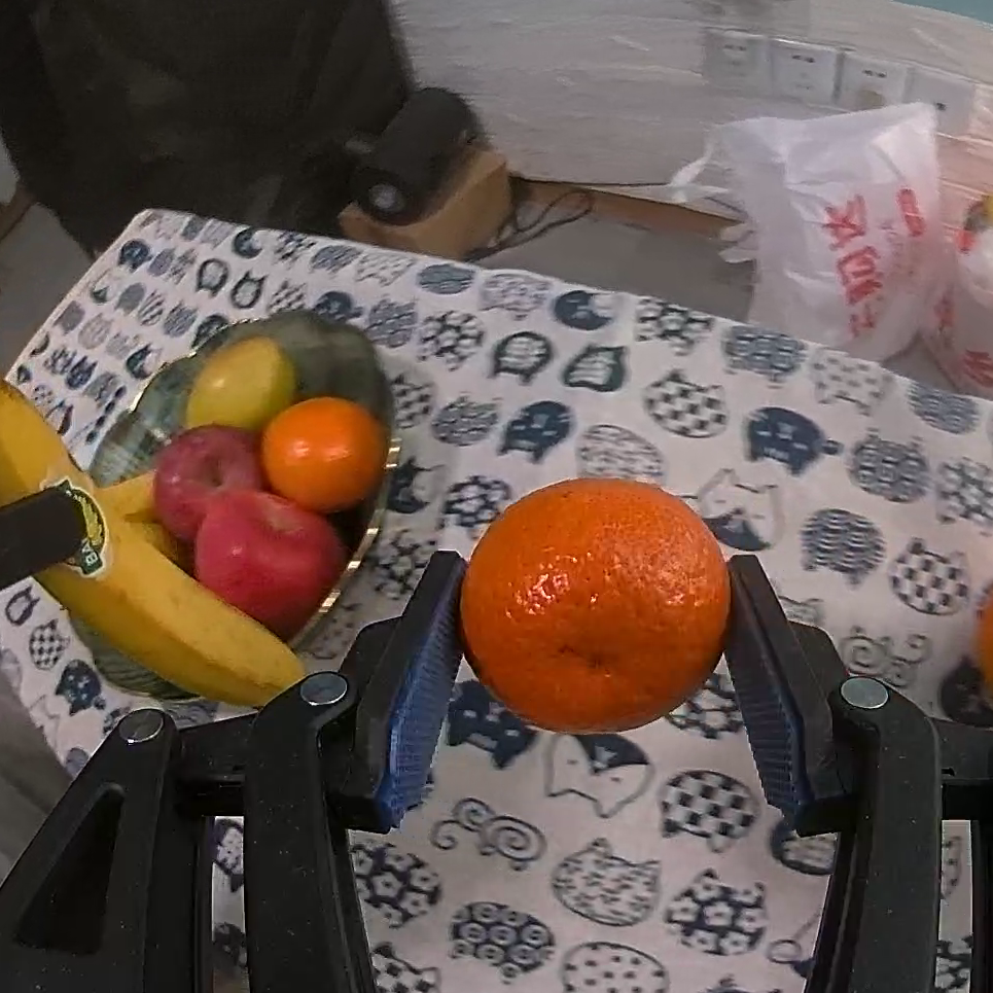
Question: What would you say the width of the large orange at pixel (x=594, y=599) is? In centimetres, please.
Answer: Approximately 4.3 centimetres

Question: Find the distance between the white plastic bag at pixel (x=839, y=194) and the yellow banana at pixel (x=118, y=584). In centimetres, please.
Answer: Approximately 69.2 centimetres

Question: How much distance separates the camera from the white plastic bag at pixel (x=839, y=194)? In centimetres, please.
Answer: Approximately 62.4 centimetres

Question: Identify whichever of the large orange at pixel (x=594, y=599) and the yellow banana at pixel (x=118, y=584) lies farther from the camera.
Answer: The yellow banana

